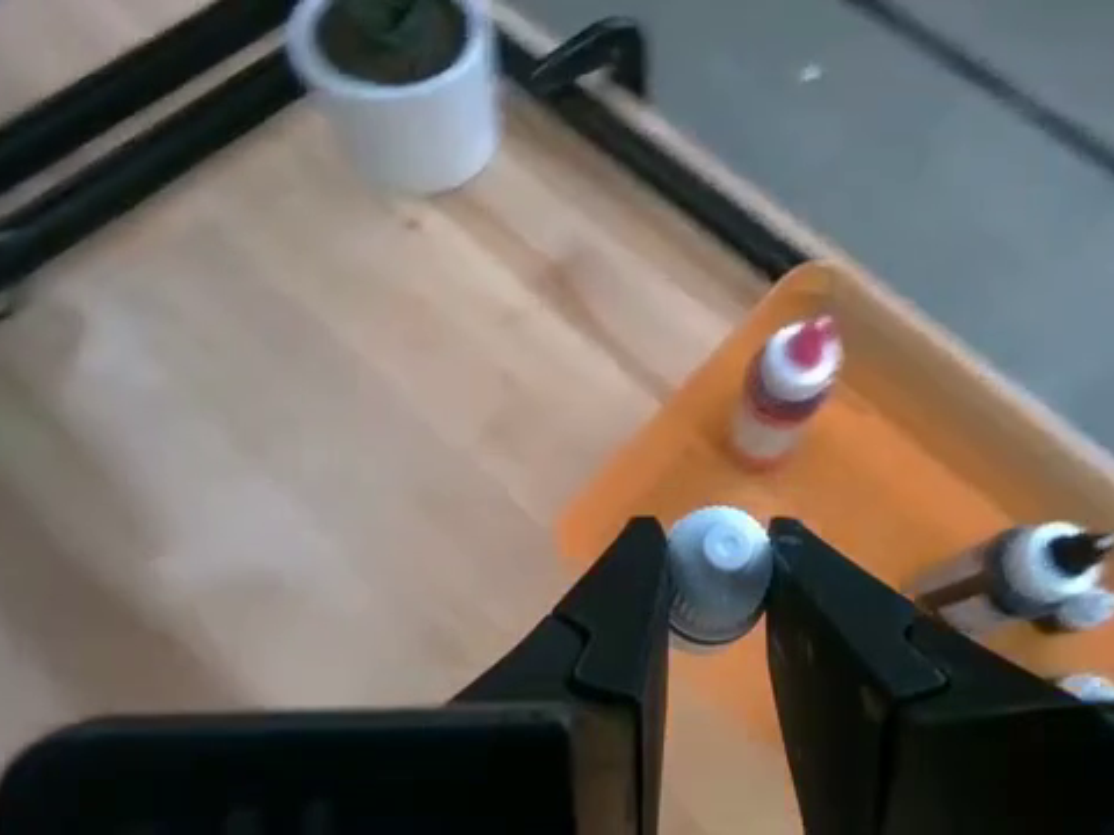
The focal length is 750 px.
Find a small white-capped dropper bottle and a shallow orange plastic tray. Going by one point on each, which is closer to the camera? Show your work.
Small white-capped dropper bottle: at (715, 571), depth ≈ 9.8 cm
Shallow orange plastic tray: at (913, 474), depth ≈ 38.1 cm
Compare the depths: 9.8 < 38.1
Closer: small white-capped dropper bottle
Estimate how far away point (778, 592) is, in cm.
8.8
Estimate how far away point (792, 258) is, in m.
0.414
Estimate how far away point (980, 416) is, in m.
0.379
